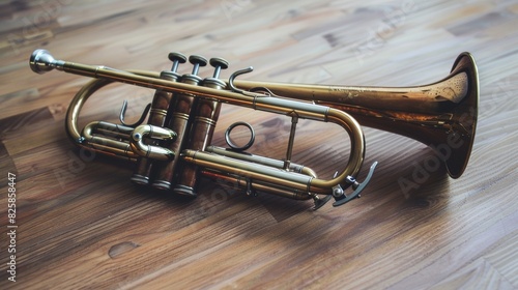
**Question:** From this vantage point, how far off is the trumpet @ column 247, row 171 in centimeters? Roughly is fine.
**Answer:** Close to 77 centimeters.

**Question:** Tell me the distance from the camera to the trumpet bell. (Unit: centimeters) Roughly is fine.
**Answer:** Roughly 78 centimeters from the viewpoint.

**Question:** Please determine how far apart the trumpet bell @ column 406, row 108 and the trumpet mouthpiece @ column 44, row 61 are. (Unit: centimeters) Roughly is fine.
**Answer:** Close to 42 centimeters.

